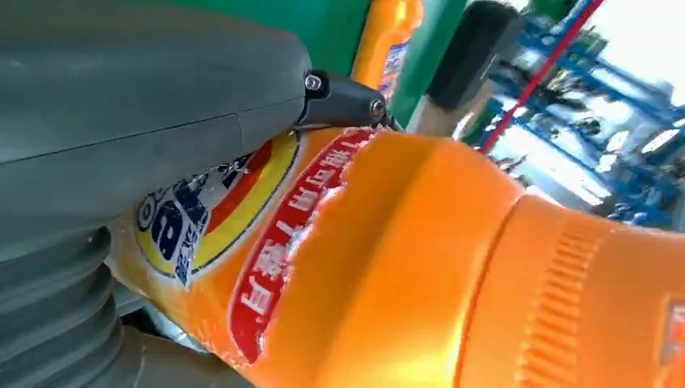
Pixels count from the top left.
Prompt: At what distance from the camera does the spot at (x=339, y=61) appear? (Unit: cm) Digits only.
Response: 47.1

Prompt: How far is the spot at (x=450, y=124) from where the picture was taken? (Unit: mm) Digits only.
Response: 878

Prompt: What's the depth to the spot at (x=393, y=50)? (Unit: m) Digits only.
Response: 0.449

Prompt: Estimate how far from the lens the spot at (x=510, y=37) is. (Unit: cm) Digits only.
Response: 70.0

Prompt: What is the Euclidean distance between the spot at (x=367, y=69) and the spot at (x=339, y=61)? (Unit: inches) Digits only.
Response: 1.9

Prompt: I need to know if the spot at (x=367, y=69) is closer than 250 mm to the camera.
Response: No.

